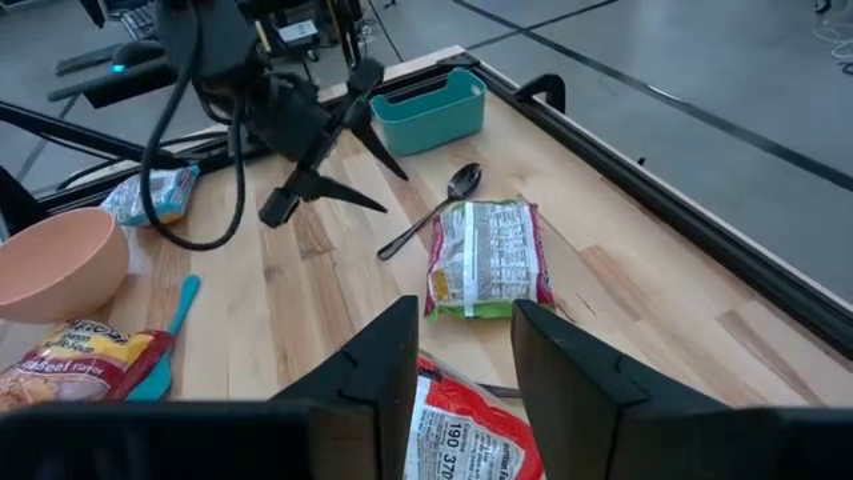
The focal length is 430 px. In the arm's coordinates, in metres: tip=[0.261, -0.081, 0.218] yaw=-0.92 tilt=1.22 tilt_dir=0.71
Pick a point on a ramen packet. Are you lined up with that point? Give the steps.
Ramen packet: at (89, 362)
Where the gripper would land if lowered straight down: below the image
Error right in the image ≈ -0.345 m
Error up in the image ≈ 0.146 m
Image right, in the arm's axes = (cos(yaw), sin(yaw)) = (cos(-0.92), sin(-0.92)) = (0.606, -0.796)
Image up, in the arm's axes = (-sin(yaw), cos(yaw)) = (0.796, 0.606)
Move = error right · image right + error up · image up = -0.345 · (0.606, -0.796) + 0.146 · (0.796, 0.606) = (-0.093, 0.363) m
New position = tip + move = (0.261, -0.081) + (-0.093, 0.363) = (0.168, 0.282) m
Distance to move = √((-0.093)² + 0.363²) = 0.375 m
Lined up (within 0.02 m)? 0.375 ≥ 0.02, so no
